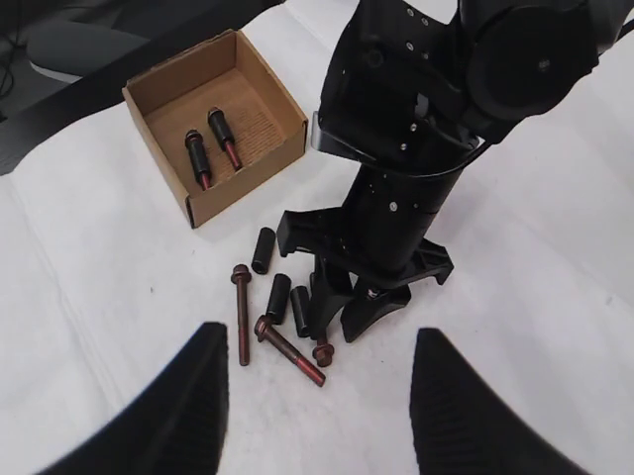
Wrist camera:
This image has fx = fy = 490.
**Question:** Which is the more distant of the spot at pixel x=564, y=186 and the spot at pixel x=121, y=409?
**Answer:** Probably the spot at pixel x=564, y=186.

**Question:** How far is the spot at pixel x=564, y=186 from the spot at pixel x=321, y=169 in centimetres?
**Answer:** Around 23.6 cm.

**Question:** How far apart are the spot at pixel x=164, y=312 and the spot at pixel x=121, y=409 in real space, point to point in centimetres?
**Answer:** Looks like 7.5 cm.

**Question:** Say which is more distant from the camera: the spot at pixel x=164, y=312 or the spot at pixel x=293, y=202.
**Answer:** It would be the spot at pixel x=293, y=202.

**Question:** Could you estimate how far the spot at pixel x=93, y=407 is from the camera in centimetres?
**Answer:** Roughly 34.9 cm from the viewpoint.

